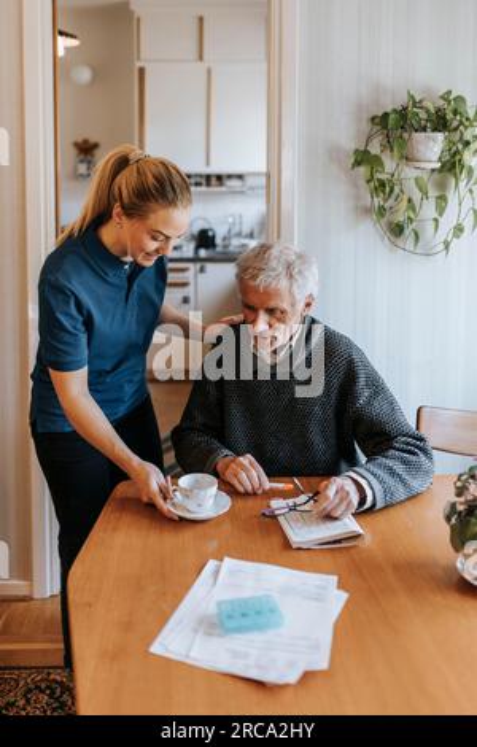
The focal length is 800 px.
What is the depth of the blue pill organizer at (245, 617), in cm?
115.8
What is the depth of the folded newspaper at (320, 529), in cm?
148.1
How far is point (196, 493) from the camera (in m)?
1.557
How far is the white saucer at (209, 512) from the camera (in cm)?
156.7
